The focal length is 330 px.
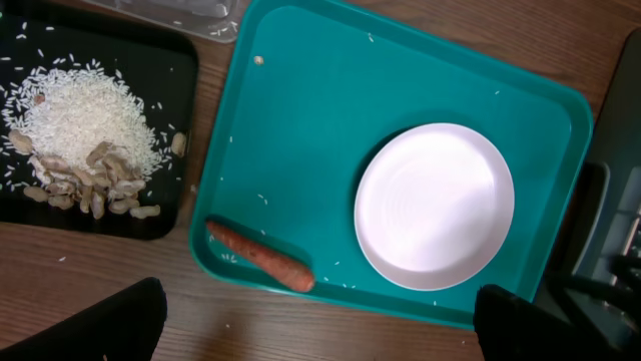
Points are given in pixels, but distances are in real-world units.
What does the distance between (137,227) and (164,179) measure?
5.3 cm

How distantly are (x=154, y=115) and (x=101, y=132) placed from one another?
0.051 metres

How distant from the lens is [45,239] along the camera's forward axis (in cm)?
31.6

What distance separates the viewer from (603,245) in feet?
1.165

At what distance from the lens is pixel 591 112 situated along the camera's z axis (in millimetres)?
373

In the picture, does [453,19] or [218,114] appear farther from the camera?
[453,19]

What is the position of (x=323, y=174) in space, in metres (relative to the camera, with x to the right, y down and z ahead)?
(0.002, -0.007, 0.350)

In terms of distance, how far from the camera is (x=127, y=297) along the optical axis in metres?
0.078

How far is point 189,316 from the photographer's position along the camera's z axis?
351 millimetres

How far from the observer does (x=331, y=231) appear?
361 mm

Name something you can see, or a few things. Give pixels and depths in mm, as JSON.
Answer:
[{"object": "black tray", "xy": [190, 60], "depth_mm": 311}]

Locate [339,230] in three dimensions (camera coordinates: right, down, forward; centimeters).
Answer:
(2.0, 5.4, 36.2)

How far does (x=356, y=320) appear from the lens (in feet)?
1.254

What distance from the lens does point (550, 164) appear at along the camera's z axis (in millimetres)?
391

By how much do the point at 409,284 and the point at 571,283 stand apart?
164mm

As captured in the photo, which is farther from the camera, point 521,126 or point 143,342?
point 521,126

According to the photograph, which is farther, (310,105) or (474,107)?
(474,107)

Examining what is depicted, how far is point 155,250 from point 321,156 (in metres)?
0.197
